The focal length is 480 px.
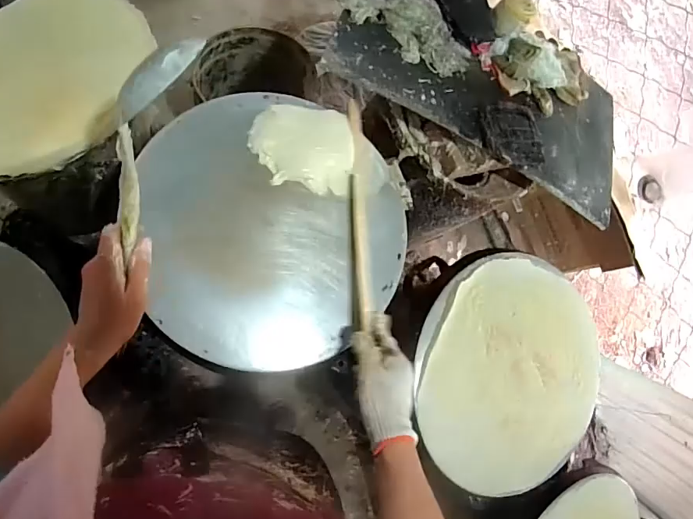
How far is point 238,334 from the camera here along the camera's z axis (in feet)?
1.953

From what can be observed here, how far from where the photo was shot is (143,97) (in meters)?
0.298

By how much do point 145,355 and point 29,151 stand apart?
1.503 ft

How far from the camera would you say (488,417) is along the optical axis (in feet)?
2.271

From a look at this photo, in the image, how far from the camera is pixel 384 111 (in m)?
0.890

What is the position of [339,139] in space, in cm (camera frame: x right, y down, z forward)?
(-0.6, -16.7, 65.5)

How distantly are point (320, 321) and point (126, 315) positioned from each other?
0.292 metres

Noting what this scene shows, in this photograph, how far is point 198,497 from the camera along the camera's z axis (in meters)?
0.298

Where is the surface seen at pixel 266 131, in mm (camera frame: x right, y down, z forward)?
(-103, -176, 635)

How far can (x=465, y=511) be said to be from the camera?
2.900 feet

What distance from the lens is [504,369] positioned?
0.706 metres

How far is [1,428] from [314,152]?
1.647 ft

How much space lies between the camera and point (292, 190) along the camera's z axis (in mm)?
639

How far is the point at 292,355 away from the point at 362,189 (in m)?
0.243

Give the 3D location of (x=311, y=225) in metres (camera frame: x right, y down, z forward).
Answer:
(-0.046, -0.045, 0.646)

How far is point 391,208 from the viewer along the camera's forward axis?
684mm
